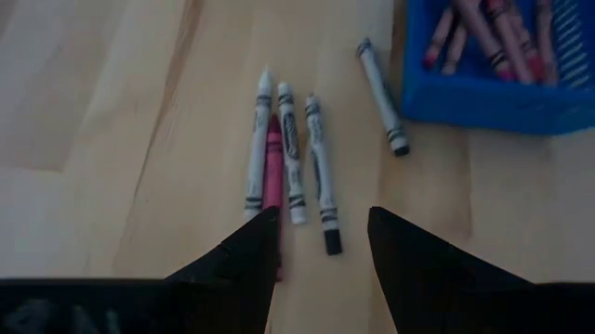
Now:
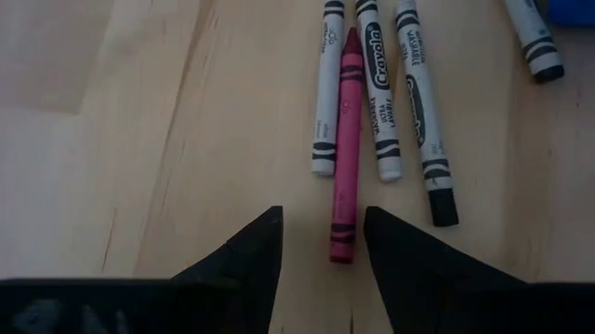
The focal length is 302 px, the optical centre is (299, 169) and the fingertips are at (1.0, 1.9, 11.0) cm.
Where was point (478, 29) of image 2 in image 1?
[359, 118]
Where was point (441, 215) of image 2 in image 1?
[331, 248]
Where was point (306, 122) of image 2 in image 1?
[239, 183]
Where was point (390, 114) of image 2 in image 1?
[298, 177]
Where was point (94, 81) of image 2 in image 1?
[75, 146]
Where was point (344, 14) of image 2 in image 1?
[270, 105]
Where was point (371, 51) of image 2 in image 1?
[287, 133]
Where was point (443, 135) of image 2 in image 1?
[334, 192]
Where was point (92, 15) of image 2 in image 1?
[77, 93]
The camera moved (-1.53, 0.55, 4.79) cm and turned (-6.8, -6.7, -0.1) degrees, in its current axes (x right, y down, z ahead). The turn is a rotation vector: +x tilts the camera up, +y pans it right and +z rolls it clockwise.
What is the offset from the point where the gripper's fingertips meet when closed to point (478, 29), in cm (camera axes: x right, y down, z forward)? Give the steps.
Match in image 1: (359, 118)
Lens distortion: small
With the camera's turn undone = (359, 118) rotated by (6.8, 6.7, 0.1) degrees = (399, 78)
Parallax in x = 399 - 478 = -79 px
Pixels from centre = 399 - 299 = 100 px
Depth = (focal length * move right - pixels from centre * move ahead) / parallax = (302 * (-1.53) - 100 * 4.79) / (-79) = (-462.06 - 479) / (-79) = -941.06 / (-79) = 11.9 cm
Right of the camera = (x - centre x) * depth / focal length = (478 - 299) * 11.9 / 302 = 7.1 cm
Down from the camera = (y - centre y) * depth / focal length = (29 - 169) * 11.9 / 302 = -5.5 cm
From the fingertips = (right, down, depth) - fingertips = (7.1, -5.5, 11.9) - (1.0, 1.9, 11.0) = (6.1, -7.4, 0.9) cm
Between the fingers? no
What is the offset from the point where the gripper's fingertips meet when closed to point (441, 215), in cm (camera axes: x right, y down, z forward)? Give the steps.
Match in image 1: (331, 248)
Lens distortion: small
With the camera's turn undone = (331, 248) rotated by (6.8, 6.7, 0.1) degrees = (366, 212)
Parallax in x = 366 - 441 = -75 px
Pixels from centre = 366 - 299 = 67 px
Depth = (focal length * move right - pixels from centre * move ahead) / parallax = (302 * (-1.53) - 67 * 4.79) / (-75) = (-462.06 - 320.93) / (-75) = -782.99 / (-75) = 10.4 cm
Right of the camera = (x - centre x) * depth / focal length = (441 - 299) * 10.4 / 302 = 4.9 cm
Down from the camera = (y - centre y) * depth / focal length = (215 - 169) * 10.4 / 302 = 1.6 cm
From the fingertips = (right, down, depth) - fingertips = (4.9, 1.6, 10.4) - (1.0, 1.9, 11.0) = (3.9, -0.3, -0.6) cm
Between the fingers? maybe
